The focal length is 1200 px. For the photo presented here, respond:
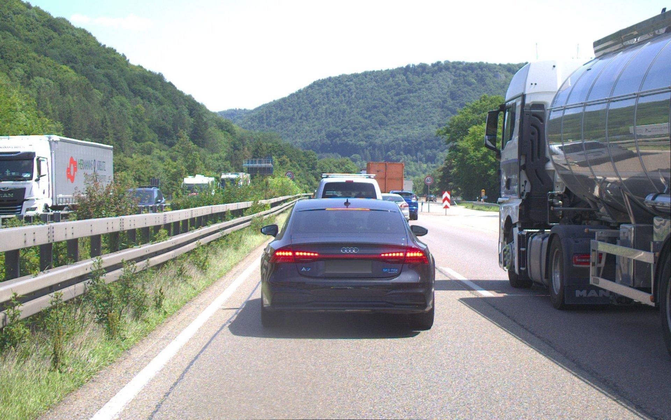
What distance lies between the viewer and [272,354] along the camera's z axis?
1117 centimetres

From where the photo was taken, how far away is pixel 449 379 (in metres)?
9.80

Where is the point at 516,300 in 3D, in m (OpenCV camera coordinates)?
(2.55, 1.32, 16.71)

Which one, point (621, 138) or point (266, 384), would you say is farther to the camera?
point (621, 138)

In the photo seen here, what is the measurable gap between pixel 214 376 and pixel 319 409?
163 centimetres

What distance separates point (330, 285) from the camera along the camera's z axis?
38.7 ft

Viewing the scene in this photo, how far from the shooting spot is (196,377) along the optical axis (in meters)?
9.74

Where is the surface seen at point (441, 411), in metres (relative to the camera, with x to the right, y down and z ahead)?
(0.76, 1.42, 8.38)

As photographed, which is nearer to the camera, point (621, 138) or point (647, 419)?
point (647, 419)

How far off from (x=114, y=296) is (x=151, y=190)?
9.99 metres

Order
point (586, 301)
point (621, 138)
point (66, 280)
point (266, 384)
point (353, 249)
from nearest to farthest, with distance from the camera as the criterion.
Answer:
point (266, 384)
point (66, 280)
point (353, 249)
point (621, 138)
point (586, 301)

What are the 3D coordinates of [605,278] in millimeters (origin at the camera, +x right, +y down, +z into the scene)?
(3304, 872, 14521)

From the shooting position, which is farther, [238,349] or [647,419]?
[238,349]

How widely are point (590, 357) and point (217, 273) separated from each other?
31.7 ft

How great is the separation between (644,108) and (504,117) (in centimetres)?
725

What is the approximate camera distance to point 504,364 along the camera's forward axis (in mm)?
10616

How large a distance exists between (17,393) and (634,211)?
30.4ft

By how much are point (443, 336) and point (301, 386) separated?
344 cm

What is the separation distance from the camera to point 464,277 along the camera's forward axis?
2139 centimetres

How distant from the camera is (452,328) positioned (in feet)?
43.8

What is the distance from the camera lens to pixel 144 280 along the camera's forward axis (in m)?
12.9

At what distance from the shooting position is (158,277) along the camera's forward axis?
51.3ft

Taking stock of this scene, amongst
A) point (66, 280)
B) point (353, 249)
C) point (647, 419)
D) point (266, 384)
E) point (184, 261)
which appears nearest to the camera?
point (647, 419)
